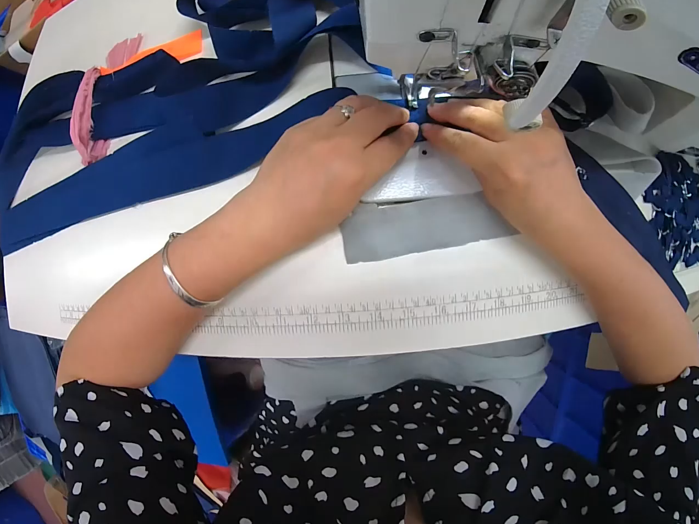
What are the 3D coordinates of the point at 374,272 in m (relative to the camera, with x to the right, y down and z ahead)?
(0.019, 0.008, 0.264)

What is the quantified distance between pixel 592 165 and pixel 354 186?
0.225 meters

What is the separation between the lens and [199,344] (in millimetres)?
276

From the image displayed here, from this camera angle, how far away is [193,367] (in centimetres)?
53.5

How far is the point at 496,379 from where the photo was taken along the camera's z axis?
1.274 ft

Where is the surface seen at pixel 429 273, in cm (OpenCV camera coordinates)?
(6.3, 0.9, 26.1)

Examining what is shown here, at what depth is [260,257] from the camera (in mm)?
227

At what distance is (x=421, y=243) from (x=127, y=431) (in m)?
0.268

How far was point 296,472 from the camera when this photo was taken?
220 millimetres

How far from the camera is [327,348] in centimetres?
27.1

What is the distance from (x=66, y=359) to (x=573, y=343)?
859mm

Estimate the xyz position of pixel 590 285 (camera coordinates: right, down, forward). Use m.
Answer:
(0.194, 0.022, 0.221)

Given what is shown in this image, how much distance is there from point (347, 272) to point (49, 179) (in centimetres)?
36.3

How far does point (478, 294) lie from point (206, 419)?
20.67 inches

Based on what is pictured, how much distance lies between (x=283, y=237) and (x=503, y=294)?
0.592 feet

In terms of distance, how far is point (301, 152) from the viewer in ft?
0.665

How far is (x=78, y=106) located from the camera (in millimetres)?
223

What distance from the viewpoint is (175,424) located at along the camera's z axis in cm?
23.5
